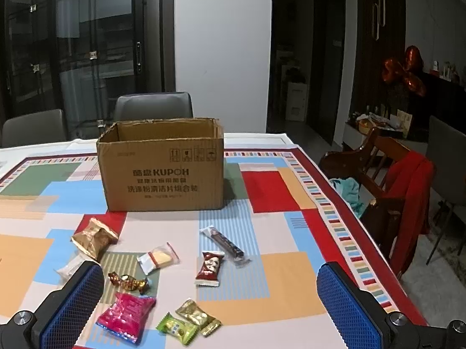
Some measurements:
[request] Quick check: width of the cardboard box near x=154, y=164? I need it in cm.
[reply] 23 cm
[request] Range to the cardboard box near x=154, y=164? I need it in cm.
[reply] 45 cm
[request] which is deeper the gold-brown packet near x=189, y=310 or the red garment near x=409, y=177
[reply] the red garment
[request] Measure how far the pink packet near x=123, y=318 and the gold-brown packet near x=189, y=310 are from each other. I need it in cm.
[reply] 9 cm
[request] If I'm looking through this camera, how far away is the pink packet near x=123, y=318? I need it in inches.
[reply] 11 in
